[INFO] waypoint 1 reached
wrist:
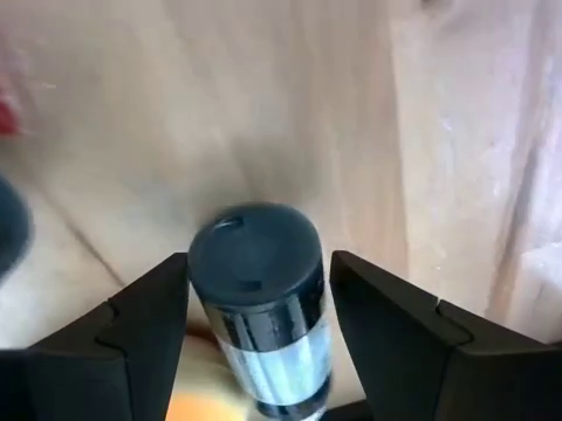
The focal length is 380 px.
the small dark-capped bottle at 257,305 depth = 3.5 inches
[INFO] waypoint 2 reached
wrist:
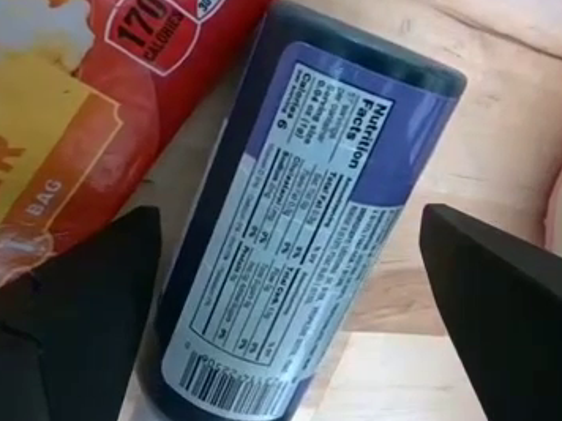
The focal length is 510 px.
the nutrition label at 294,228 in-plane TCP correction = 0.2 inches to the left; 0.6 inches up
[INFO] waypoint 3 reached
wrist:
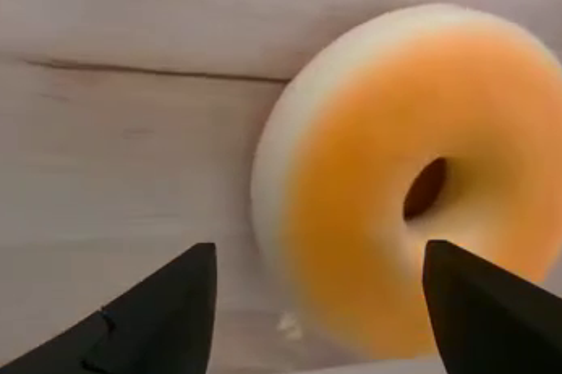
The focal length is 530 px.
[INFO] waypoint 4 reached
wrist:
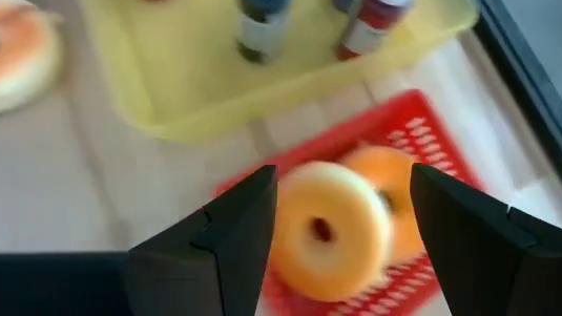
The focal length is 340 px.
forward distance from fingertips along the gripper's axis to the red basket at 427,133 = 5.0 inches
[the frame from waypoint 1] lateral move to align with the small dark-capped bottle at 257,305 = 0.2 inches to the left
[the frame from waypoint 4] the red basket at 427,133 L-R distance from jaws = 2.5 inches to the right
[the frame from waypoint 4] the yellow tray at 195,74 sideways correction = 4.2 inches to the left
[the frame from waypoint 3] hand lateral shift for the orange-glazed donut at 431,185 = 1.0 inches to the right
